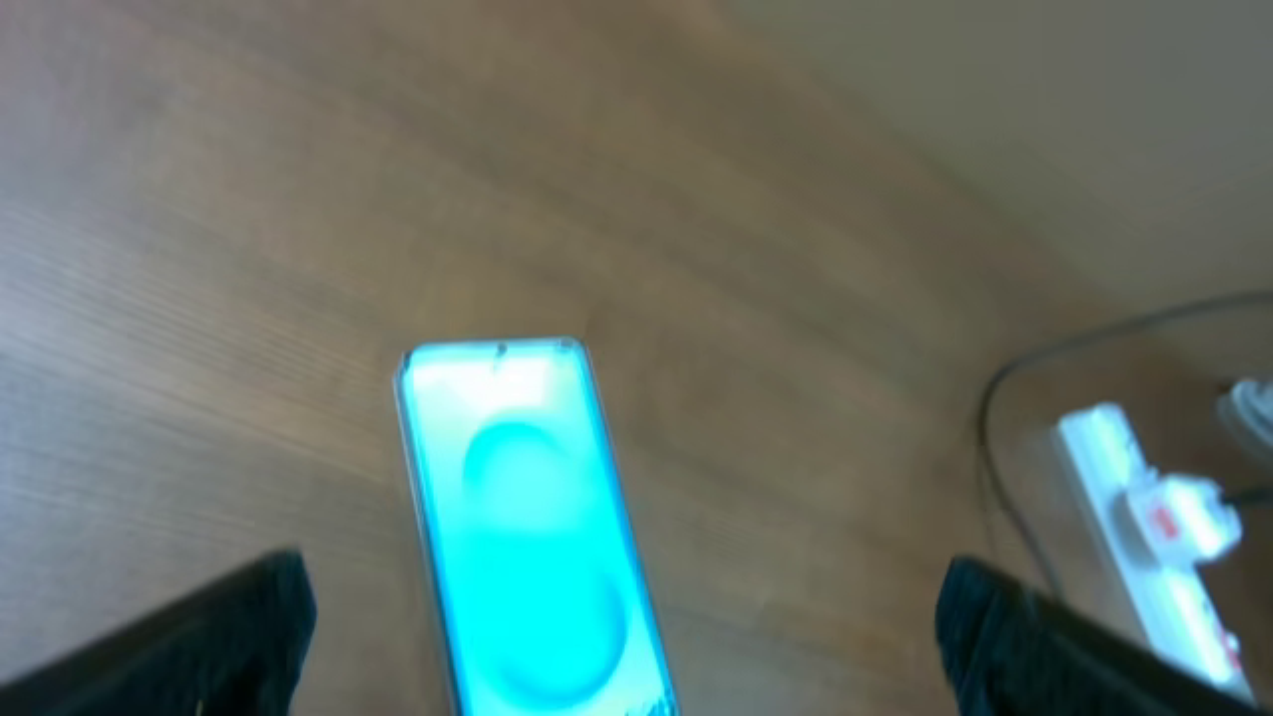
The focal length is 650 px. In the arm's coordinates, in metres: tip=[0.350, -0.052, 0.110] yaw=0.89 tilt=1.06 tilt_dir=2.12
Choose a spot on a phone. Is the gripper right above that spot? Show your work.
Phone: at (553, 647)
Where the gripper would land: (415, 651)
Error right in the picture ~ 0.040 m
Error up in the picture ~ 0.003 m
Picture right, in the arm's axes = (cos(yaw), sin(yaw)) = (cos(0.89), sin(0.89)) = (0.629, 0.777)
Picture up, in the arm's axes = (-sin(yaw), cos(yaw)) = (-0.777, 0.629)
Move = error right * picture right + error up * picture up = 0.040 * (0.629, 0.777) + 0.003 * (-0.777, 0.629) = (0.023, 0.033) m
New position = tip + move = (0.350, -0.052) + (0.023, 0.033) = (0.373, -0.019) m
Distance to move = sqrt(0.023**2 + 0.033**2) = 0.040 m
Lined up (within 0.02 m)? 0.040 >= 0.02, so no
